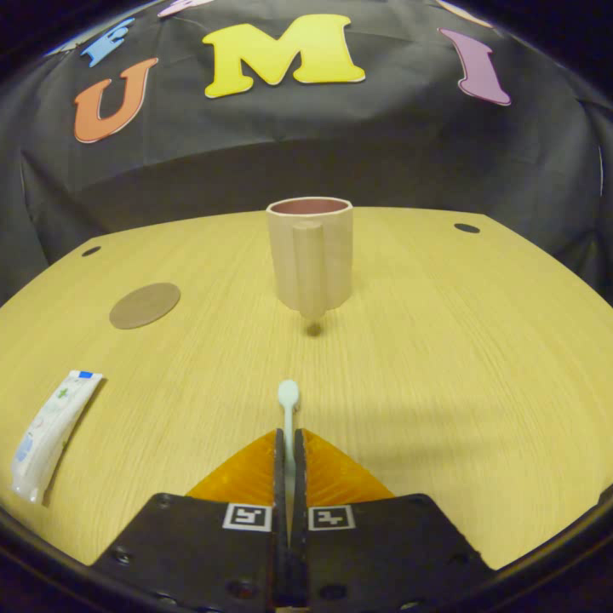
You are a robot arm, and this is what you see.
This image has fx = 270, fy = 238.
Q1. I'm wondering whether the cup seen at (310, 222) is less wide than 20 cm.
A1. Yes.

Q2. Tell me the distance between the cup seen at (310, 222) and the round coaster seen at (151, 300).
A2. 22.3 cm.

